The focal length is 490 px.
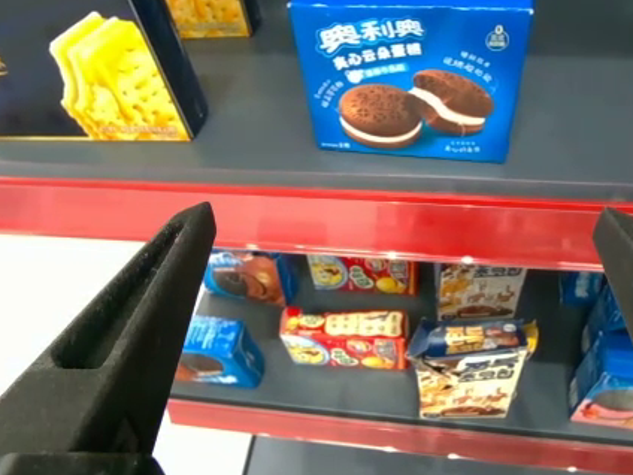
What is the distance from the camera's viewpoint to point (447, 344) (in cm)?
47.1

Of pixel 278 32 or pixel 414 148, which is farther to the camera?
pixel 278 32

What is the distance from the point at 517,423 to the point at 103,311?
1.874 feet

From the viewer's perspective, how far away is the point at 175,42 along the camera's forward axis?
290 millimetres

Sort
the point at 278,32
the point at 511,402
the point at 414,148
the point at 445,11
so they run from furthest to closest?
the point at 511,402
the point at 278,32
the point at 414,148
the point at 445,11

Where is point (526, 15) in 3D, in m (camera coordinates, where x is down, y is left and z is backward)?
(-0.094, -0.089, -0.202)

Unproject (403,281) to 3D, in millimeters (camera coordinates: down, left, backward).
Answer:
(59, -118, -648)

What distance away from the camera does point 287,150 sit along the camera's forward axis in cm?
29.7

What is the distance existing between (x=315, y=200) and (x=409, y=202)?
53 millimetres

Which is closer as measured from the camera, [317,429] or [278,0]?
[278,0]

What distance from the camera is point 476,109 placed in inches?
9.57

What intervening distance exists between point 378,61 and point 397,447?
505mm

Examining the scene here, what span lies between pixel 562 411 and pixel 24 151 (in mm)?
583

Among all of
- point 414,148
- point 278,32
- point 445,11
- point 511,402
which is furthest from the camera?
point 511,402

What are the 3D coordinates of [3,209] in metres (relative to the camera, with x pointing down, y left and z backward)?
(-0.018, 0.203, -0.340)

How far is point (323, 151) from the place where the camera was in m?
0.292

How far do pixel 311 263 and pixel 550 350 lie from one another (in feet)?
1.082

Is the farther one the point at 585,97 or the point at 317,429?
the point at 317,429

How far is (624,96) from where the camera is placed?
0.284 m

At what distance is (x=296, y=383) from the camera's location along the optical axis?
2.030 feet

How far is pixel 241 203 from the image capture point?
294mm

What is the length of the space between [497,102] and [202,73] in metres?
0.218

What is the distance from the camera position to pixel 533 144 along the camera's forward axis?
0.271m
